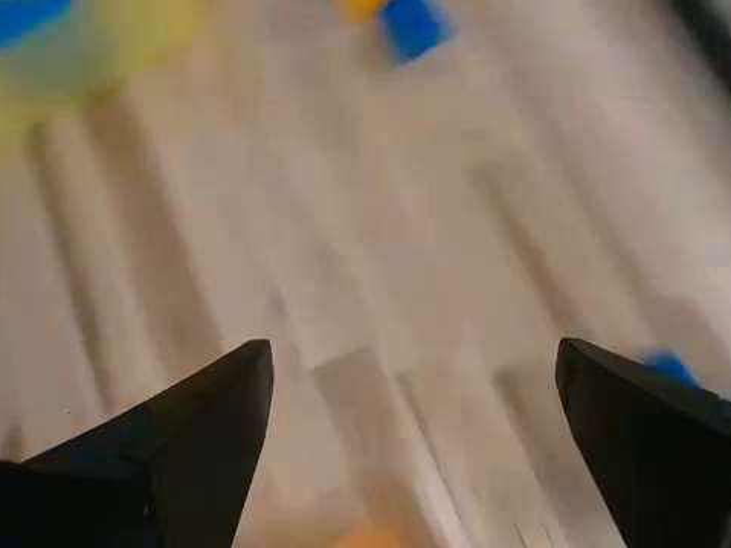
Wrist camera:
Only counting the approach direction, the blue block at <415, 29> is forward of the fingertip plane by 23 centimeters.
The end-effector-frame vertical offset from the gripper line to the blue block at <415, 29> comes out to 9 centimeters up.
